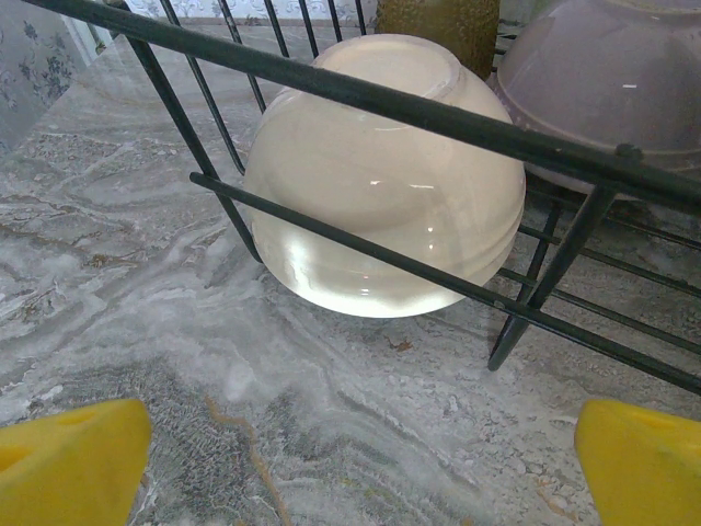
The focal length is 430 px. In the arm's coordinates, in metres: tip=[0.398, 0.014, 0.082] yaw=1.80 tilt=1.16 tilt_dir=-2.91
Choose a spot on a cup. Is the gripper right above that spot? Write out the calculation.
Cup: pixel (438, 22)
Spot straight below the gripper: (363, 497)
Error right in the picture: about 0.042 m
Error up in the picture: about 0.213 m
Picture right, in the arm's axes = (cos(yaw), sin(yaw)) = (cos(1.80), sin(1.80)) = (-0.227, 0.974)
Picture up, in the arm's axes = (-sin(yaw), cos(yaw)) = (-0.974, -0.227)
Move = error right * picture right + error up * picture up = 0.042 * (-0.227, 0.974) + 0.213 * (-0.974, -0.227) = (-0.217, -0.007) m
Goal = tip + move = (0.398, 0.014) + (-0.217, -0.007) = (0.181, 0.007) m
Distance to move = sqrt((-0.217)^2 + (-0.007)^2) = 0.217 m
Lined up (within 0.02 m)? 0.217 >= 0.02, so no
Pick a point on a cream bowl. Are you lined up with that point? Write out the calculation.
Cream bowl: pixel (383, 175)
Spot straight below the gripper: (363, 497)
Error right in the picture: about 0.007 m
Error up in the picture: about 0.069 m
Picture right, in the arm's axes = (cos(yaw), sin(yaw)) = (cos(1.80), sin(1.80)) = (-0.227, 0.974)
Picture up, in the arm's axes = (-sin(yaw), cos(yaw)) = (-0.974, -0.227)
Move = error right * picture right + error up * picture up = 0.007 * (-0.227, 0.974) + 0.069 * (-0.974, -0.227) = (-0.069, -0.009) m
Goal = tip + move = (0.398, 0.014) + (-0.069, -0.009) = (0.329, 0.005) m
Distance to move = sqrt((-0.069)^2 + (-0.009)^2) = 0.070 m
Lined up (within 0.02 m)? 0.070 >= 0.02, so no
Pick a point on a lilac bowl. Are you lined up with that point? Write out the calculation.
Lilac bowl: pixel (613, 77)
Spot straight below the gripper: (363, 497)
Error right in the picture: about 0.101 m
Error up in the picture: about 0.133 m
Picture right, in the arm's axes = (cos(yaw), sin(yaw)) = (cos(1.80), sin(1.80)) = (-0.227, 0.974)
Picture up, in the arm's axes = (-sin(yaw), cos(yaw)) = (-0.974, -0.227)
Move = error right * picture right + error up * picture up = 0.101 * (-0.227, 0.974) + 0.133 * (-0.974, -0.227) = (-0.152, 0.068) m
Goal = tip + move = (0.398, 0.014) + (-0.152, 0.068) = (0.246, 0.082) m
Distance to move = sqrt((-0.152)^2 + 0.068^2) = 0.167 m
Lined up (within 0.02 m)? 0.167 >= 0.02, so no
